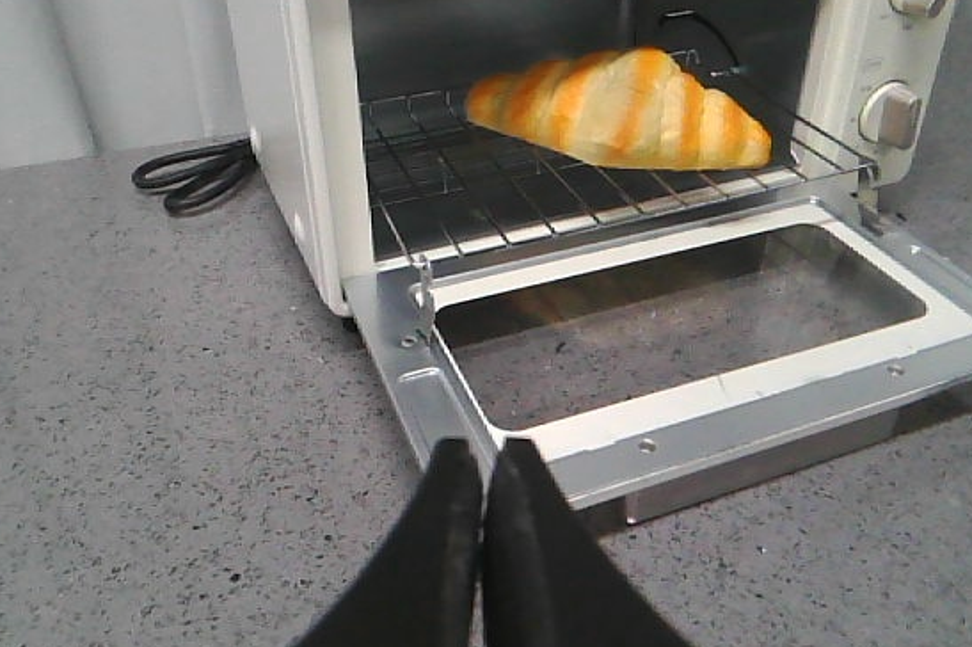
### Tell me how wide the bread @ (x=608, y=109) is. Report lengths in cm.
~5.7cm

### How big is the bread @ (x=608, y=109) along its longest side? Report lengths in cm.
~14.3cm

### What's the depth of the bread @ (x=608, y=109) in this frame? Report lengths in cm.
~42.7cm

